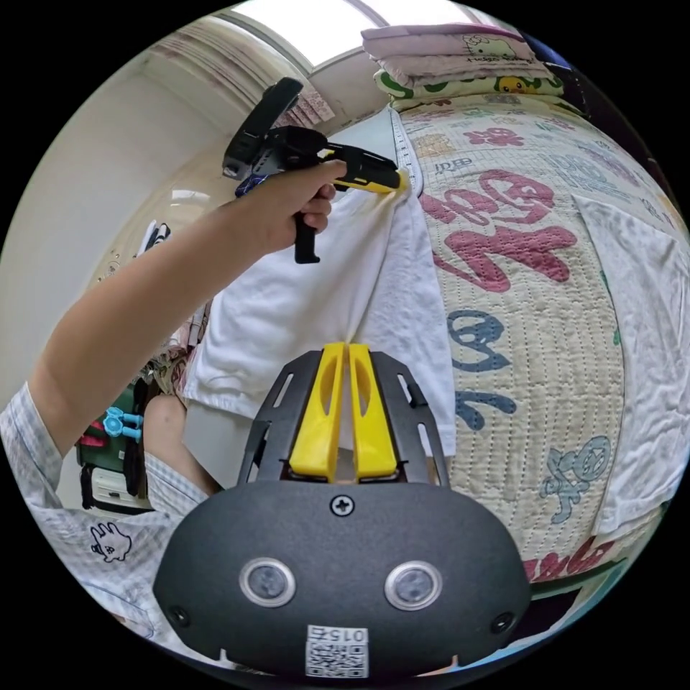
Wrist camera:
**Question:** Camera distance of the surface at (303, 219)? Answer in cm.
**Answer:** 16.9 cm.

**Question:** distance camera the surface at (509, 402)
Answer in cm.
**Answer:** 12.6 cm.

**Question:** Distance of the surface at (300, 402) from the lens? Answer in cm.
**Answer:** 8.1 cm.

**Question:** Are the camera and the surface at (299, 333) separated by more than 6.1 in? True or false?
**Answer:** True.

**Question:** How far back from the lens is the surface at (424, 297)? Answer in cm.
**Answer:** 19.4 cm.

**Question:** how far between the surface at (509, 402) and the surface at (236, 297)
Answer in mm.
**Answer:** 479 mm.

